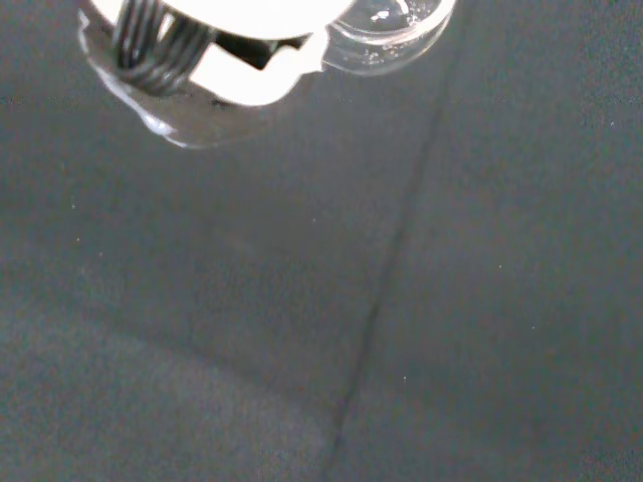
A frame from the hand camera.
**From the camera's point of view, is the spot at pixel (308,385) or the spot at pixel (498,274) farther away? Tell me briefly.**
The spot at pixel (498,274), it's more distant.

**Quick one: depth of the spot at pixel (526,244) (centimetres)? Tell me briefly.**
Depth: 35.9 cm.

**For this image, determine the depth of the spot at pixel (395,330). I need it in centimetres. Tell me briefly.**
Maybe 32.2 cm.

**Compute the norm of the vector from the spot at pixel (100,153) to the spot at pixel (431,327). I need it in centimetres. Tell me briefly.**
I get 19.0 cm.

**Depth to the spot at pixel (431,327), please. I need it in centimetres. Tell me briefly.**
Maybe 32.8 cm.

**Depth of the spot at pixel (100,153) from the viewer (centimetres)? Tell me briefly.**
I'd say 29.7 cm.

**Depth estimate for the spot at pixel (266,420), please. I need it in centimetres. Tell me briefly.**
Roughly 29.2 cm from the viewpoint.

